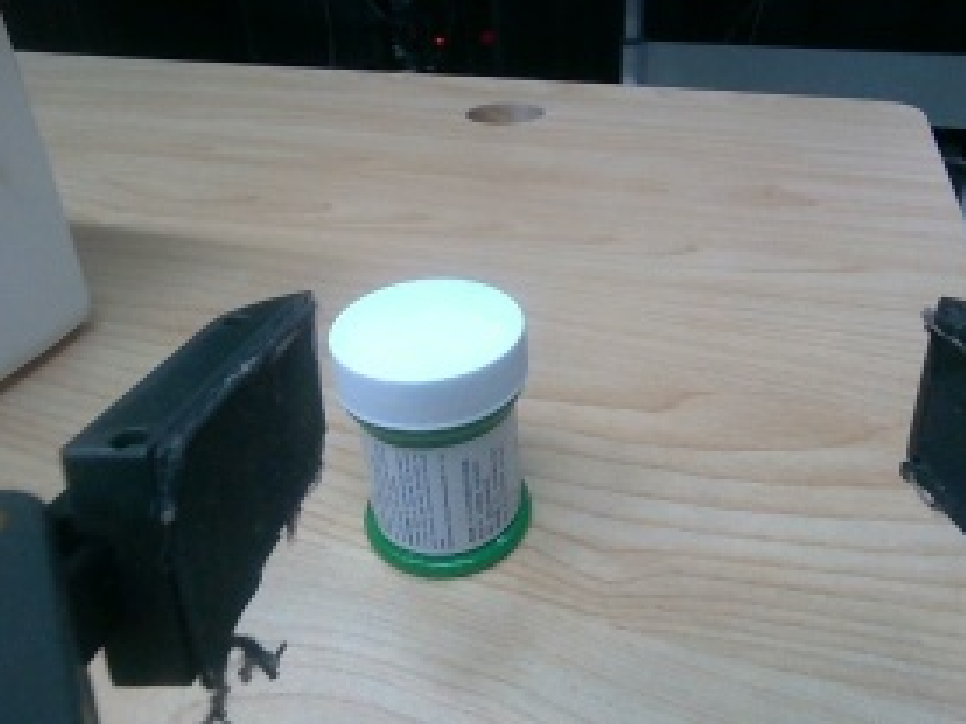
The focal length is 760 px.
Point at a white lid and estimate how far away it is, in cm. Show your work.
Pixel: (425, 344)
Edges: (334, 355), (526, 355)
Apparent size = 526 - 334 = 192 px
Actual size ≈ 3.8 cm
Distance from the camera = focal length * actual size / apparent size = 760 * 3.8 / 192 = 15.0 cm
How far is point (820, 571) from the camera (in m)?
0.168
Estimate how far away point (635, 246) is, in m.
0.315
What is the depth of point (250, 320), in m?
0.091
